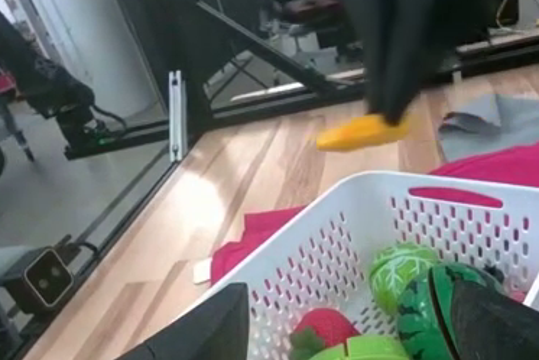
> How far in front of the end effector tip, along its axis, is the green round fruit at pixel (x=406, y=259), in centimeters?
16.1 cm
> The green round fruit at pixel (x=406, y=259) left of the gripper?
no
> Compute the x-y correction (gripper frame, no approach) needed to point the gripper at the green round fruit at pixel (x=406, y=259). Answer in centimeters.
right: 4.9 cm, down: 6.7 cm
